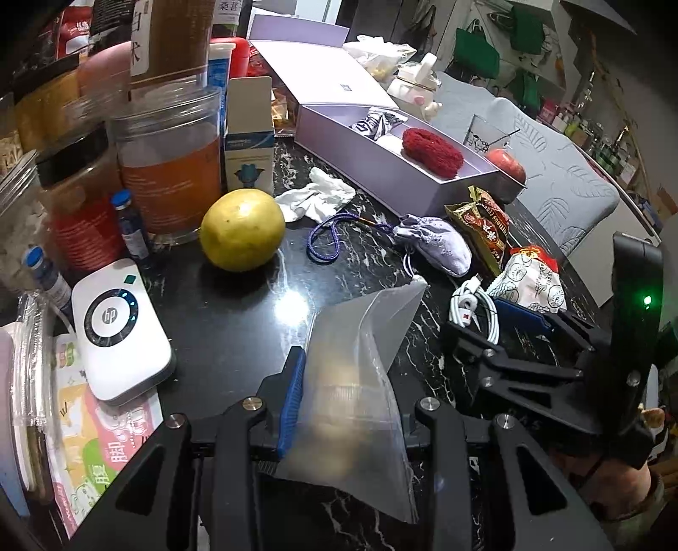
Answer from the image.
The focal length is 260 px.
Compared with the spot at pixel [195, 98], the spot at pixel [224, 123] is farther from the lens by 0.042 metres.
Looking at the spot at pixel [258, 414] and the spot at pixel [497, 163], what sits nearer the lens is the spot at pixel [258, 414].
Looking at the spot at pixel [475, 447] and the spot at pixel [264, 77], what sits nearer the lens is the spot at pixel [475, 447].
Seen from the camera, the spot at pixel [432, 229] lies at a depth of 0.208 metres.
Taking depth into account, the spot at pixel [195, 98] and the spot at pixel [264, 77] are 0.050 metres apart.
